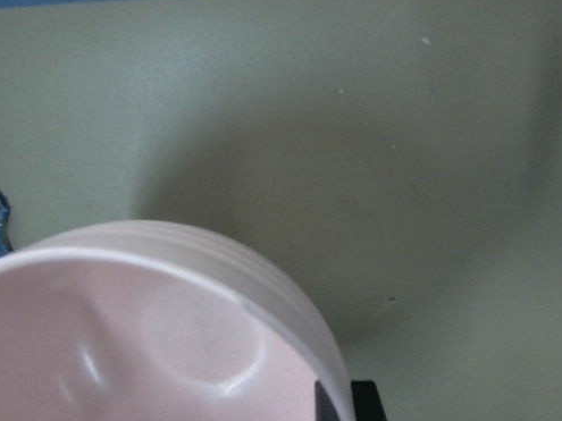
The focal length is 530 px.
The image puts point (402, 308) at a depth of 18.6 cm.
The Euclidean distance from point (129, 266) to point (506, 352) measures 13.5 cm.
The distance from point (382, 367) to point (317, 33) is 12.3 cm.
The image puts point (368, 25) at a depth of 15.0 cm.
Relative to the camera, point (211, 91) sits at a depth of 16.8 cm.
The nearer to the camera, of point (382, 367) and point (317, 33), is point (317, 33).
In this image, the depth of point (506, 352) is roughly 18.4 cm.
